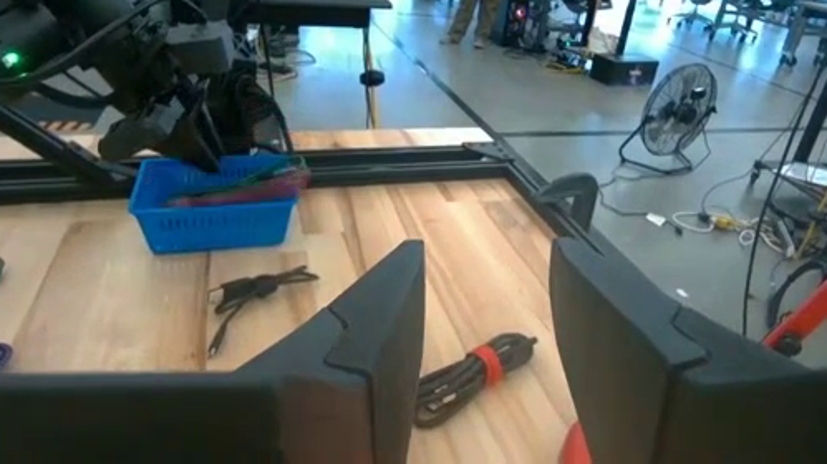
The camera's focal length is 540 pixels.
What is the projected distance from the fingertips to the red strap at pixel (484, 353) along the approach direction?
25.2 cm
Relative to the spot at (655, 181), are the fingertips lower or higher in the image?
lower
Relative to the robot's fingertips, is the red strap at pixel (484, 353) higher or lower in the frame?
lower
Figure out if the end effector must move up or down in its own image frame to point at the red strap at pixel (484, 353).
down
